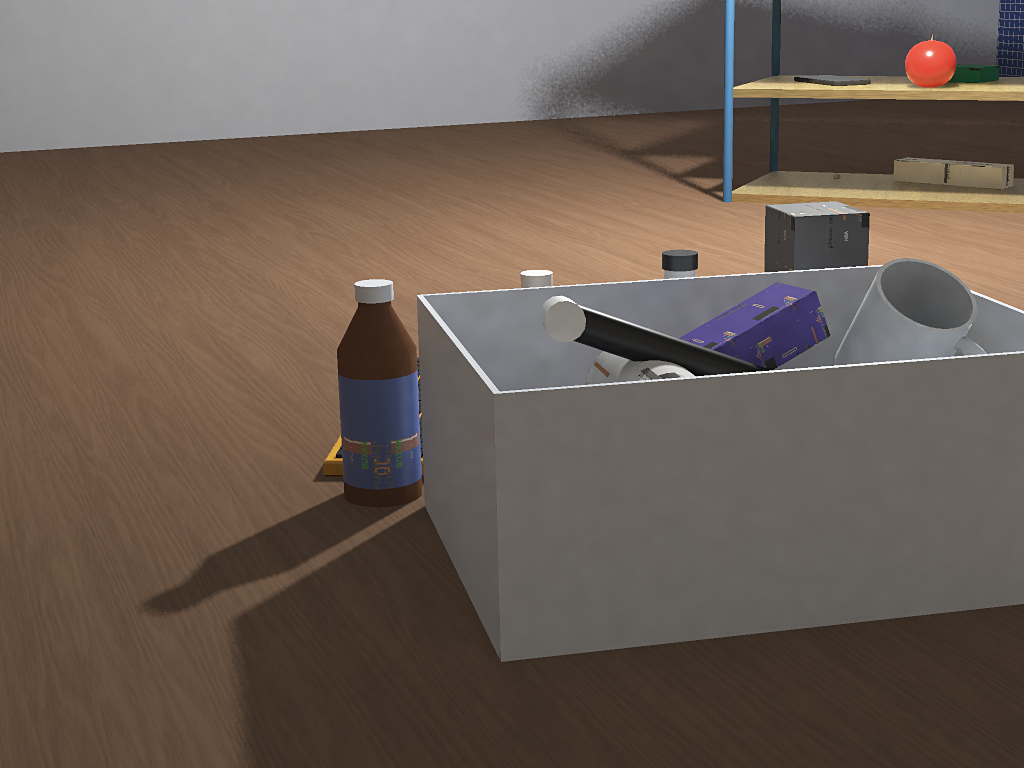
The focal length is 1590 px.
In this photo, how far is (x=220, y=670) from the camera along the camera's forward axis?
97.2cm

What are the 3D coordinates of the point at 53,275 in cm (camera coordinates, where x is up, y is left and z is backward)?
(15.4, 64.9, -225.5)

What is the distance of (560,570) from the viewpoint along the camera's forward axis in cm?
96.8

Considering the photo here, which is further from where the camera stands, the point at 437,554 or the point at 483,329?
the point at 483,329

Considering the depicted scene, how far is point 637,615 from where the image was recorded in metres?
0.986

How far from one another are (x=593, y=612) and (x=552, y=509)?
7.4 cm

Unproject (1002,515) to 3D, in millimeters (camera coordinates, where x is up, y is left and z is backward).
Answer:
(-84, -315, -1023)

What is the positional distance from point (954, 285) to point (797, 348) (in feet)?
0.382

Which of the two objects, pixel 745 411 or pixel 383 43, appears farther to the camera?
pixel 383 43

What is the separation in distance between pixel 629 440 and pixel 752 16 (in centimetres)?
372.8

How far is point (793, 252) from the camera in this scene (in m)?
1.394

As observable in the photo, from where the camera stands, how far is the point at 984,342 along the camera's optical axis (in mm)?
1163

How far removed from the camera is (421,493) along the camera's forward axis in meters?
1.284

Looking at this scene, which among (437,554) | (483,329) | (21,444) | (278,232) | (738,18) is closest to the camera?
(437,554)

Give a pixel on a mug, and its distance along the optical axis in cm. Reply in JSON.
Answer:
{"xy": [920, 303], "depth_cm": 109.7}

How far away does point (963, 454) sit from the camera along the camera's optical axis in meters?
1.006

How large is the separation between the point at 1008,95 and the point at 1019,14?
2.324 meters

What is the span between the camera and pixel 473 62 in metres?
4.211
